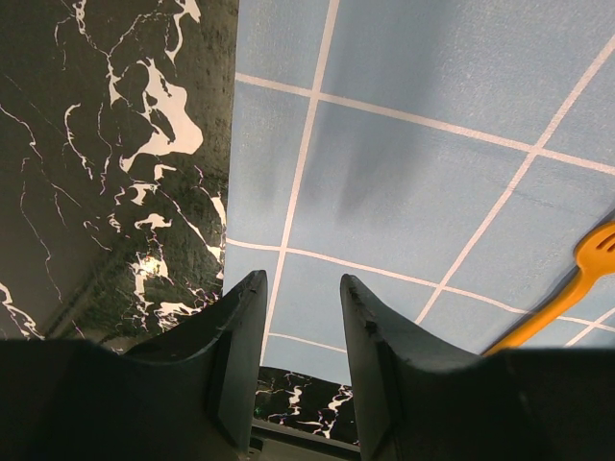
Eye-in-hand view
**Question:** Is the separation between the slim orange utensil and the tool tip below 17 centimetres? Yes or no?
**Answer:** yes

